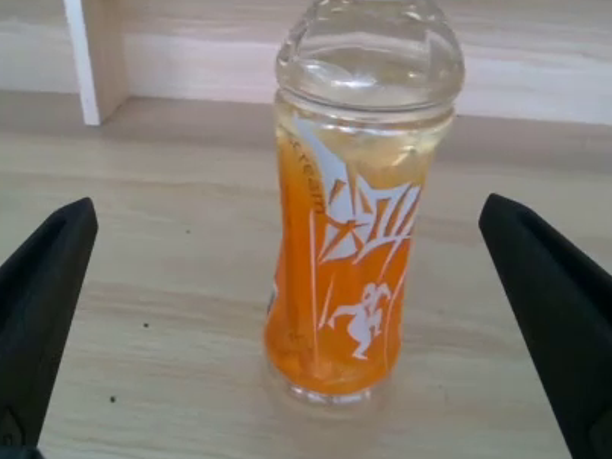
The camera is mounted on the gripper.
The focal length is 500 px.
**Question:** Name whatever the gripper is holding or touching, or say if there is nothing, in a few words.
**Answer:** Nothing; its jaws are open

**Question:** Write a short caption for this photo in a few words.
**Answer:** Orange bottle between open gripper jaws

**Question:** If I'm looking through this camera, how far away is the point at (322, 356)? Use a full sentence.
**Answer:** The camera's distance to the point at (322, 356) comes out to 0.229 meters.

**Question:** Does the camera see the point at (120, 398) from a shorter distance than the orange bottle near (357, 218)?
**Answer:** no

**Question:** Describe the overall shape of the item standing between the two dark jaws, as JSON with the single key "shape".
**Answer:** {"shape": "roughly cylindrical, narrowing at the middle, with a rounded bulge near the top"}

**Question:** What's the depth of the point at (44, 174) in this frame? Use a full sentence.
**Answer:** From the lens, the point at (44, 174) is about 0.437 meters away.

